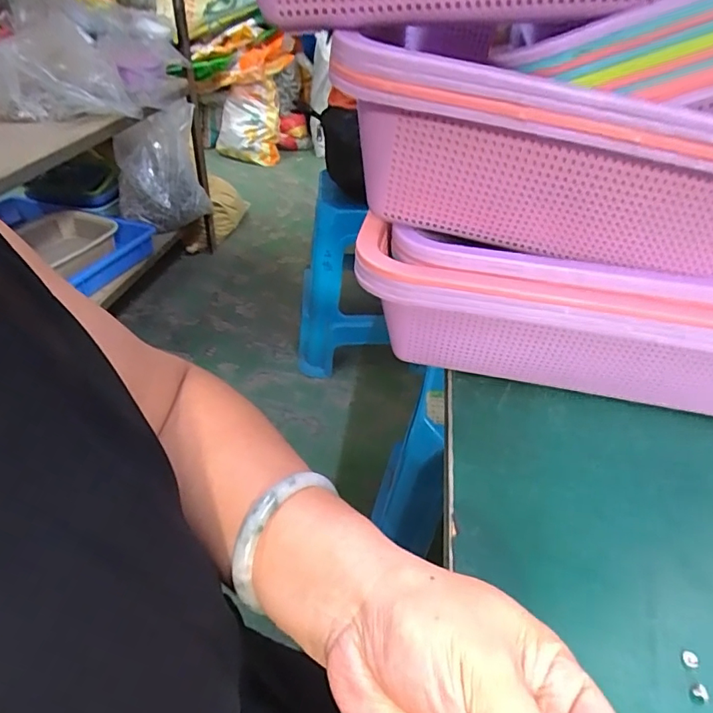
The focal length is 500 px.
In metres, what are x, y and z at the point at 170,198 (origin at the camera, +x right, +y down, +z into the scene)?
(-0.535, -0.455, 1.425)

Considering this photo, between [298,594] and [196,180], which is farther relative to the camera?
[196,180]

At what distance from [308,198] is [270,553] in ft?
6.63

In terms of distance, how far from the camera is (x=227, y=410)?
0.29m

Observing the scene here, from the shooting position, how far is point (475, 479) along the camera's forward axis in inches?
11.32

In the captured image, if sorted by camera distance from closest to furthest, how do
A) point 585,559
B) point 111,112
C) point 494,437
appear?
point 585,559 → point 494,437 → point 111,112

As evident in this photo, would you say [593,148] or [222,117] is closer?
[593,148]

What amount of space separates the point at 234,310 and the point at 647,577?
4.795 ft

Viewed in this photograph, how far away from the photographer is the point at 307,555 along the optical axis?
206 mm

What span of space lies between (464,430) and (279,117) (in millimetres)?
2368

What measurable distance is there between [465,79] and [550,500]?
21.8 cm

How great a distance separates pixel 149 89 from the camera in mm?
1207

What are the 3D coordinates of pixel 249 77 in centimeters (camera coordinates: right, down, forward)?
(-44.5, -116.6, 207.0)

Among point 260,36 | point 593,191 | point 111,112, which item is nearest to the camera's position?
point 593,191

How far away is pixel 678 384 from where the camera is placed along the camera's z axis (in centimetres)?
29.9

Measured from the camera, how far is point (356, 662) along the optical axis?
174mm

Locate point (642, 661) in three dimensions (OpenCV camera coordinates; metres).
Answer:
(0.127, 0.135, 0.219)

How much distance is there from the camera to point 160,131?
1.39 meters

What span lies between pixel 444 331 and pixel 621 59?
160 millimetres

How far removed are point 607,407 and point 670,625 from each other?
141mm

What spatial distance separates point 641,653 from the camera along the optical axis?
0.22 meters

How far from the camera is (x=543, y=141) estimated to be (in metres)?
0.23

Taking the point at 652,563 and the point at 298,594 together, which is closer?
the point at 298,594
